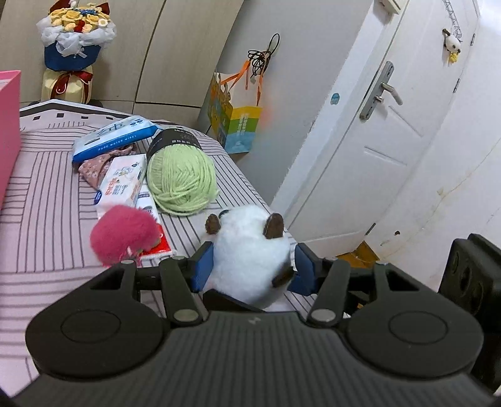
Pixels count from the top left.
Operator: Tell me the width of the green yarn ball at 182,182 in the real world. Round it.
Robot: 8 cm
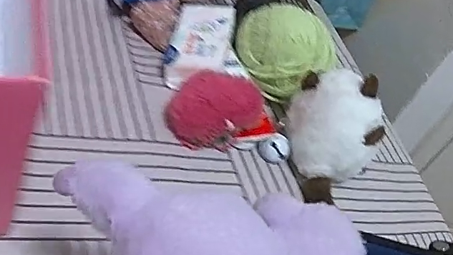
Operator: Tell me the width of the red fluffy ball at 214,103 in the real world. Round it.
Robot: 7 cm
